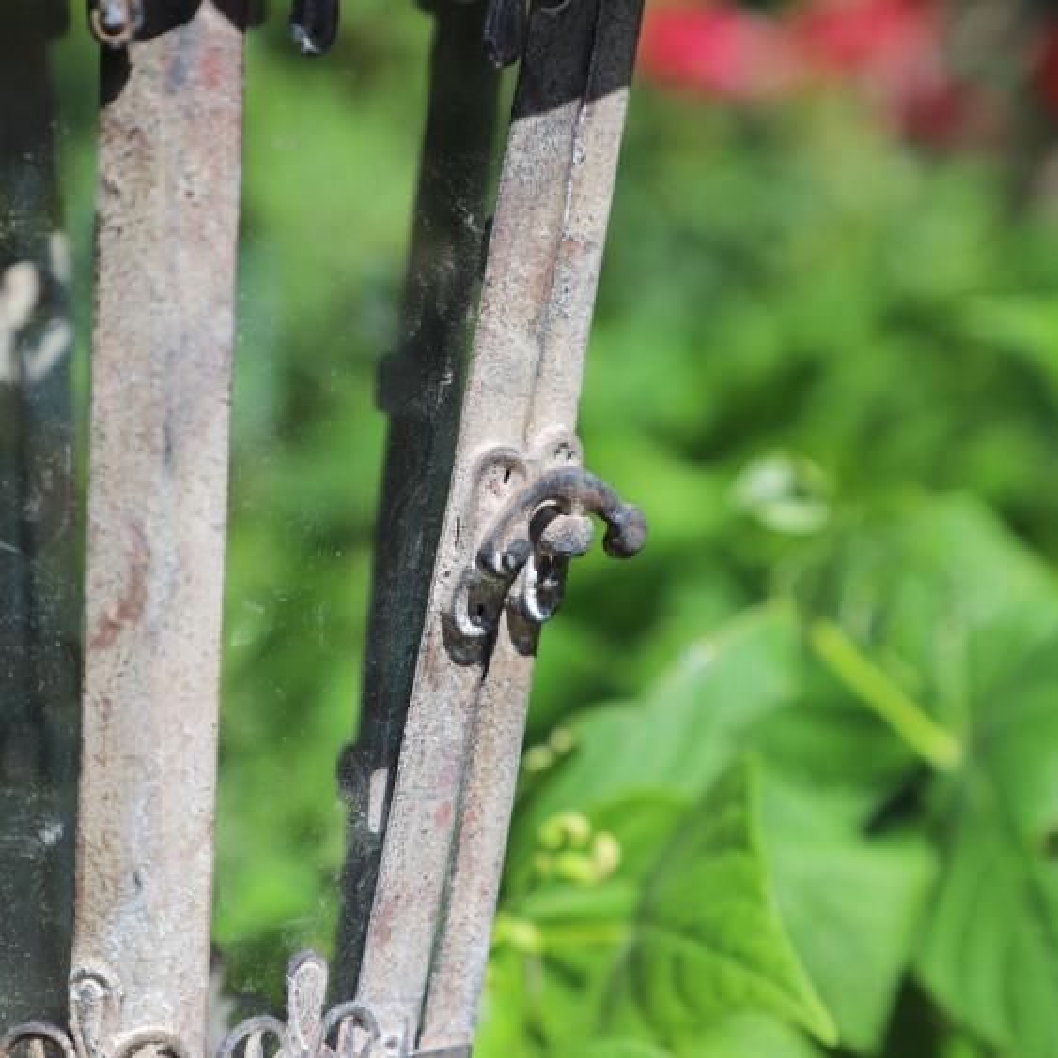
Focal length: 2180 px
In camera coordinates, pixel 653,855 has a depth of 50.2 centimeters.
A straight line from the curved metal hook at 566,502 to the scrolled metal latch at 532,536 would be 0.8 centimeters long.
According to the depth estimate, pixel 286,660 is 35.5 centimeters from the camera.
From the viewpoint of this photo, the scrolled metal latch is 35.8 centimeters away.
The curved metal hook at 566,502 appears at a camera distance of 35.6 centimeters.
